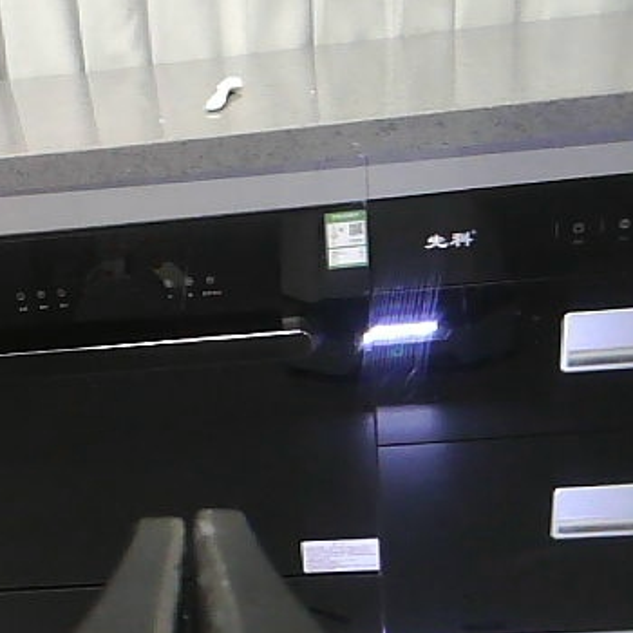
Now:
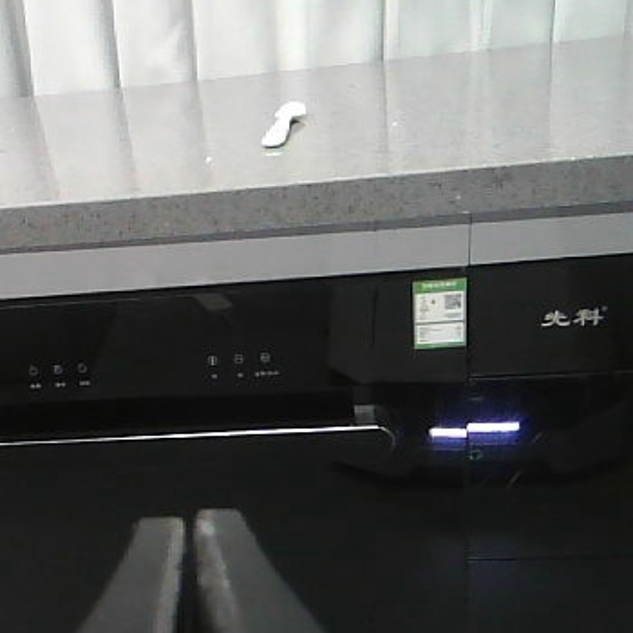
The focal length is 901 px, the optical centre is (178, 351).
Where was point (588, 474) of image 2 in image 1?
[469, 369]
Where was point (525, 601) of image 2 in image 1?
[425, 479]
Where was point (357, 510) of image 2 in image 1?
[288, 407]
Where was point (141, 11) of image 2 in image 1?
[103, 6]
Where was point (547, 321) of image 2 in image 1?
[429, 243]
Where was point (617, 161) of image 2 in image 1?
[474, 112]
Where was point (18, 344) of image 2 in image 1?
[9, 273]
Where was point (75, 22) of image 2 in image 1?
[44, 16]
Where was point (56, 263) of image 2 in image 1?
[39, 204]
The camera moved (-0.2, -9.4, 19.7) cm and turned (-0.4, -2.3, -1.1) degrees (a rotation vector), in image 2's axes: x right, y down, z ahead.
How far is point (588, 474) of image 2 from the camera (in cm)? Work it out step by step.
Same point in image 1: (469, 369)
Lens distortion: small
Without the rotation = (469, 369) rotated by (0.4, 2.3, 1.1) degrees = (509, 369)
Parallax in y = 369 - 474 = -105 px
Pixels from centre = 369 - 351 = 18 px
Depth = (focal length × move down - pixels from centre × move ahead) / parallax = (901 × (-9.4) - 18 × 19.7) / (-105) = (-8469.4 - 354.6) / (-105) = -8824 / (-105) = 84.0 cm
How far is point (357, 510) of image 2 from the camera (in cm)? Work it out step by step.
Same point in image 1: (288, 407)
Lens distortion: small
Without the rotation = (288, 407) rotated by (0.4, 2.3, 1.1) degrees = (324, 403)
Parallax in y = 403 - 510 = -107 px
Pixels from centre = 403 - 351 = 52 px
Depth = (focal length × move down - pixels from centre × move ahead) / parallax = (901 × (-9.4) - 52 × 19.7) / (-107) = (-8469.4 - 1024.4) / (-107) = -9493.8 / (-107) = 88.7 cm
